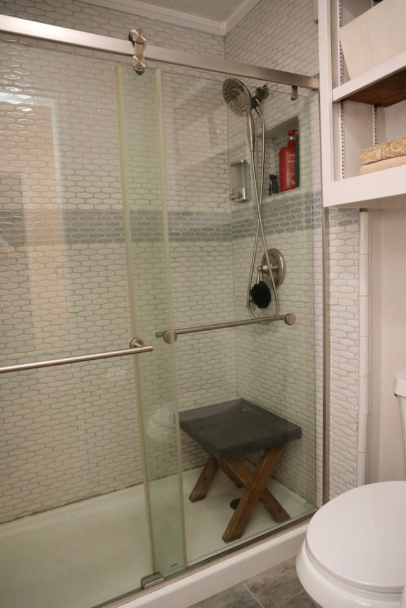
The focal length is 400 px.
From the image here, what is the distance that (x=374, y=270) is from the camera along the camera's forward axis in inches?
59.4

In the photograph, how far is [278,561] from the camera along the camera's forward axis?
1.60 meters

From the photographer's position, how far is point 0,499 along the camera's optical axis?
1449 mm

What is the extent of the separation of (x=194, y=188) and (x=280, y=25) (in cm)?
94

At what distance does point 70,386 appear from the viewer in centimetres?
150

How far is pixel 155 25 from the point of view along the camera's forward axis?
6.61ft

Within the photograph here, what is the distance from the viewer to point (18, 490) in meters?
1.47

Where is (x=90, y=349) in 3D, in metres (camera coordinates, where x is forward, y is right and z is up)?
(1.44, -0.41, -0.16)

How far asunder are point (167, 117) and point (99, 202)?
0.39 meters

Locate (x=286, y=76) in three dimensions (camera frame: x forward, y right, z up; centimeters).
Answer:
(154, 32, 88)

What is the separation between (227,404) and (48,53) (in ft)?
4.71

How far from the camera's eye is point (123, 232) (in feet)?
4.69

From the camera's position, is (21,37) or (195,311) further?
(195,311)

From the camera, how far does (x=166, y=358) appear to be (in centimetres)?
144

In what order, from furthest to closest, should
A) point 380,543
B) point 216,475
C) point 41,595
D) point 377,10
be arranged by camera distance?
point 216,475, point 41,595, point 377,10, point 380,543

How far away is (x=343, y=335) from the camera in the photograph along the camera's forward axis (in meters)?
1.62

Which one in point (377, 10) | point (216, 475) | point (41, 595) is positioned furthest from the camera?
point (216, 475)

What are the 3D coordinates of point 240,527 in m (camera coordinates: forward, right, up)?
(1.64, 0.16, -0.92)

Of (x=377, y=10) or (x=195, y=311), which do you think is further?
(x=195, y=311)

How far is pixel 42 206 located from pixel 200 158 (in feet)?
2.03

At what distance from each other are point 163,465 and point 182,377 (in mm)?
338

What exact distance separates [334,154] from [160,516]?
143cm
